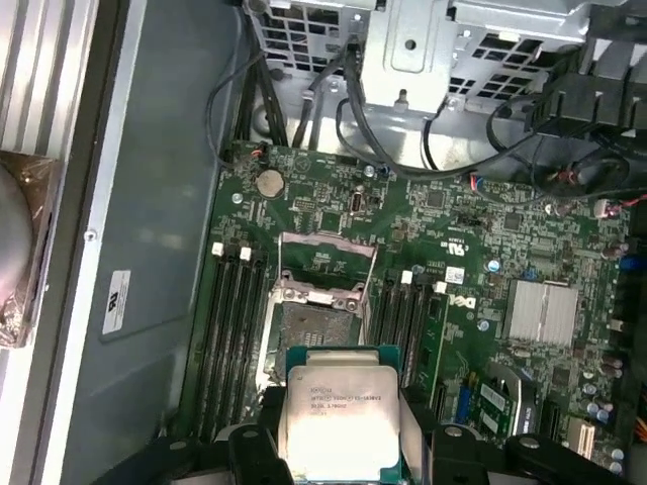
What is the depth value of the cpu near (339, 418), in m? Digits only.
0.152
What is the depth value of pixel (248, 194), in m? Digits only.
0.302
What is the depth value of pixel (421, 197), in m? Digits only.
0.297
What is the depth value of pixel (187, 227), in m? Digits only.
0.264
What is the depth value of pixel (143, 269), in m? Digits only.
0.212
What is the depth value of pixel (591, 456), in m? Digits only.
0.285
